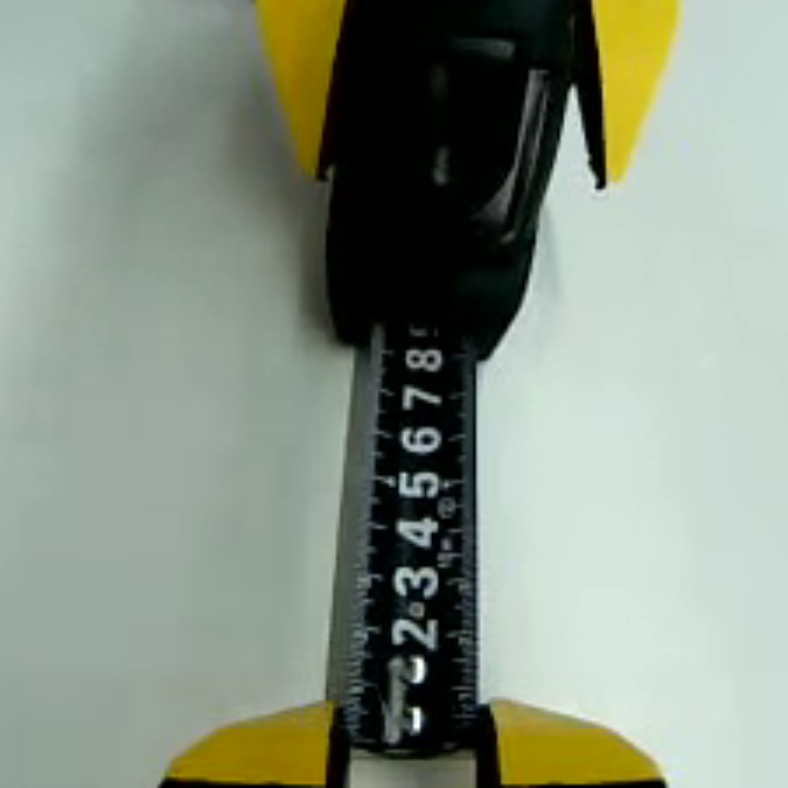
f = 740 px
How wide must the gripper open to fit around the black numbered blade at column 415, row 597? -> roughly 2.2 cm
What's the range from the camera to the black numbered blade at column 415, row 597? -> roughly 12.7 cm
